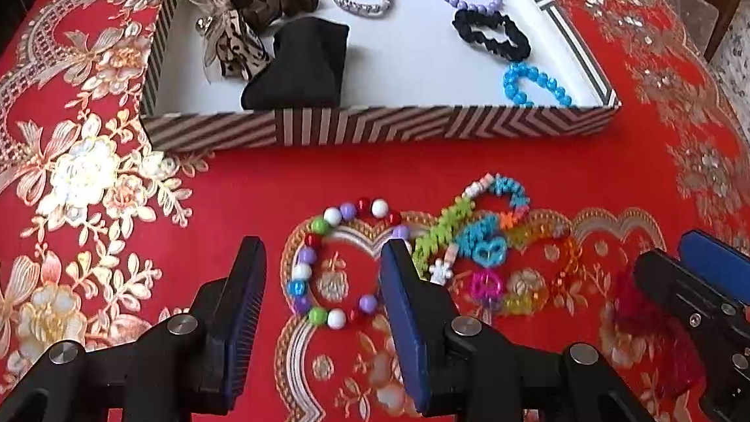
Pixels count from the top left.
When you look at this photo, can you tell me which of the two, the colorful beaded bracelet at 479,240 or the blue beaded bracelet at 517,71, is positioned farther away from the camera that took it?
The blue beaded bracelet.
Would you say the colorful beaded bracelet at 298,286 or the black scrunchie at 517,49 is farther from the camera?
The black scrunchie.
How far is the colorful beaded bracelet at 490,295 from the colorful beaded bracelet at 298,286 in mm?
Roughly 103 mm.
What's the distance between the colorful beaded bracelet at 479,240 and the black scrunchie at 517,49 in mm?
Roughly 169 mm.
